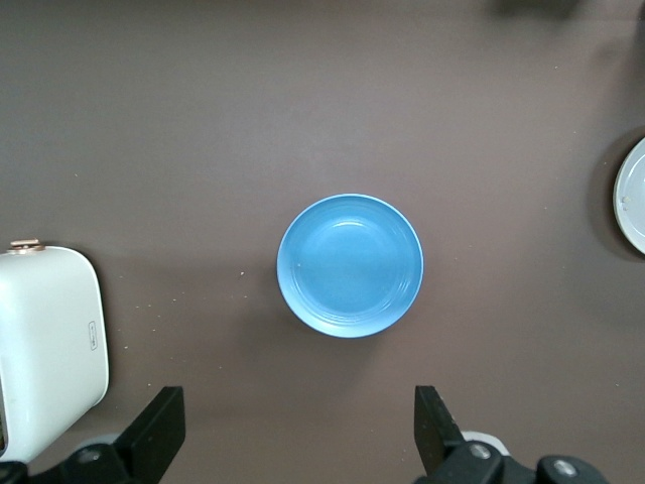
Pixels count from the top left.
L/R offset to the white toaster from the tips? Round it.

29 cm left or so.

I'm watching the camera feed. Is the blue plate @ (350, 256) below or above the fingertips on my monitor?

The blue plate @ (350, 256) appears above the fingertips in the picture.

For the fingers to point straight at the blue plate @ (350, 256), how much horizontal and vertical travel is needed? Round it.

I'd say 4 cm right and 1 cm up.

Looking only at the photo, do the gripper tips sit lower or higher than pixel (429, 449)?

In the photo, the gripper tips appear higher than pixel (429, 449).

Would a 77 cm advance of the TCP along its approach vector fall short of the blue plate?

No

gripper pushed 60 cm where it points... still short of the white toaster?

No

